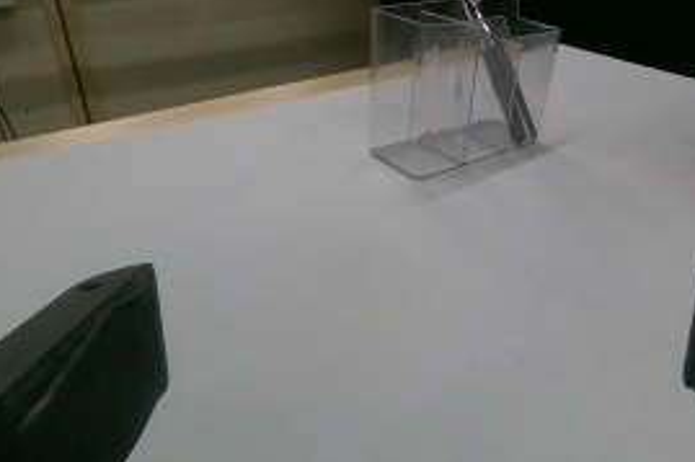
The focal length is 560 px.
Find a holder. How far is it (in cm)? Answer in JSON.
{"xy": [463, 73], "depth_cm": 35.3}
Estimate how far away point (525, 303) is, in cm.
27.3
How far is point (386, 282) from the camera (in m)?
0.283
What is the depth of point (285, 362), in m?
0.234
